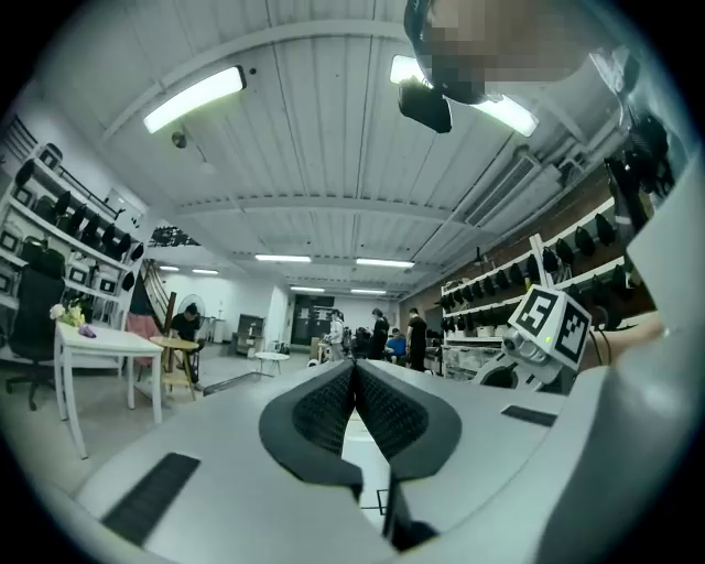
Prompt: the camera and the point at (336, 230) less than 2m apart? True or false?
Response: False

Prompt: Taking 3.1m as the threshold, is the point at (419, 142) beyond it from the camera? True or false?
Response: False

Prompt: does the point at (237, 365) sit closer to the lens than the point at (419, 228) does
True or false?
Response: False

